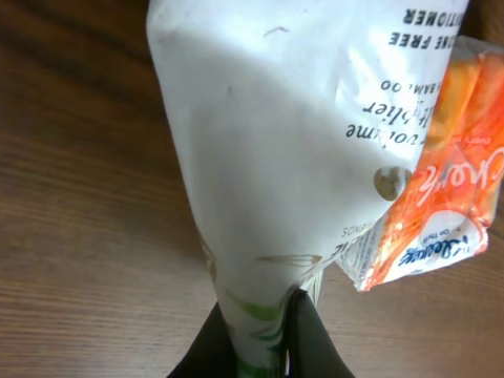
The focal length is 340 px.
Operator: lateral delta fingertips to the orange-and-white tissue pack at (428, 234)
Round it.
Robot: right: 2 inches
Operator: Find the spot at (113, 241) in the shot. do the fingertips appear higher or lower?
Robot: lower
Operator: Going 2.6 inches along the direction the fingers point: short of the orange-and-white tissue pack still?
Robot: no
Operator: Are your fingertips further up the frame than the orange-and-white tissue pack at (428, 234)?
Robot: no
